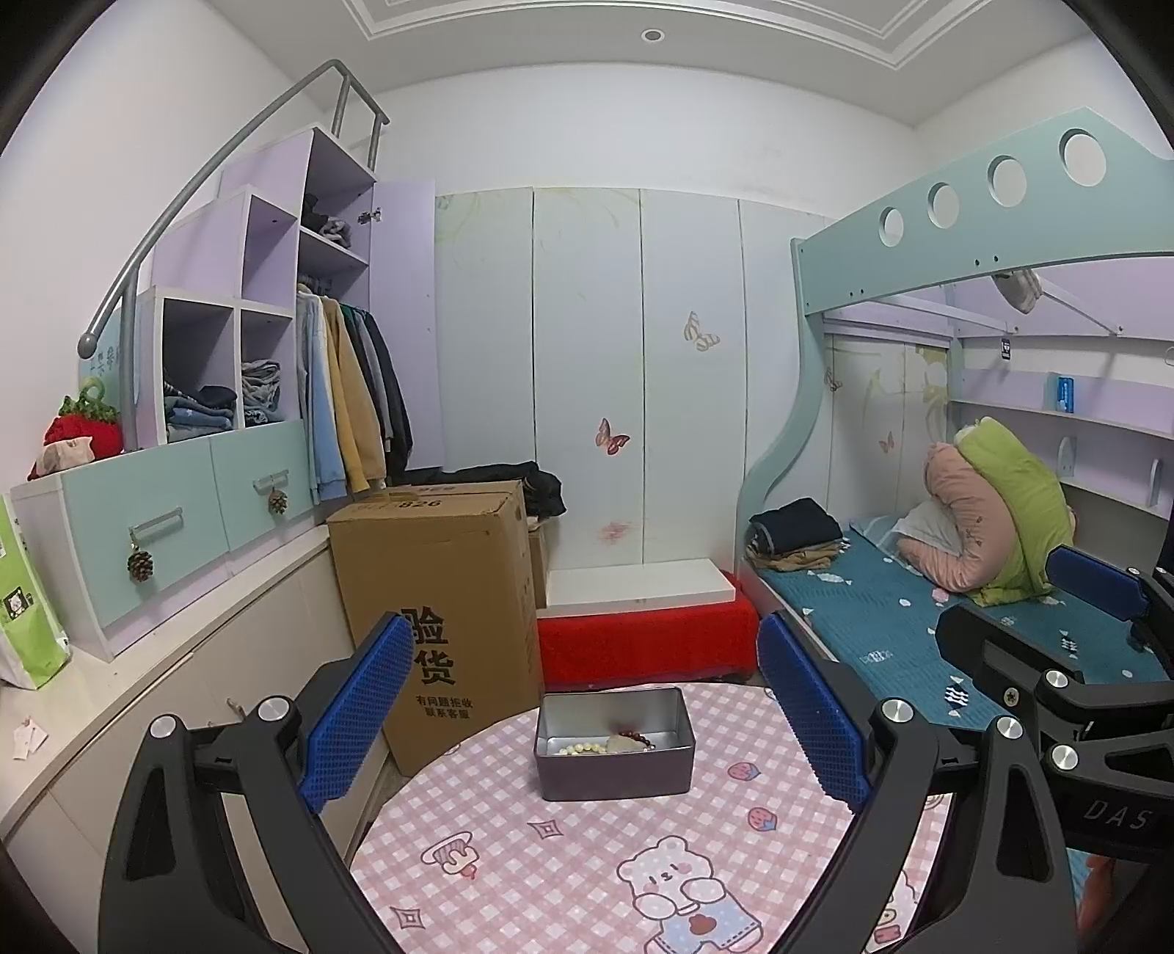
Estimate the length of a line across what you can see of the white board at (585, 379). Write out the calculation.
True span ≈ 39.9 cm
Opposite edges: (534, 380), (643, 378)
Apparent span = √((643 − 534)² + (380 − 378)²) = 109 px
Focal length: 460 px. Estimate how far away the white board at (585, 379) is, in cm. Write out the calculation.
Distance from the camera = focal length × true span / apparent span = 460 × 39.9 / 109 = 168.4 cm
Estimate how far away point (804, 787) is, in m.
0.34
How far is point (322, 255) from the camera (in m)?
1.16
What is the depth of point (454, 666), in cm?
103.8
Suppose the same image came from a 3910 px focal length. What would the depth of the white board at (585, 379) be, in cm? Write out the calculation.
Distance from the camera = focal length × true span / apparent span = 3910 × 39.9 / 109 = 1431.3 cm
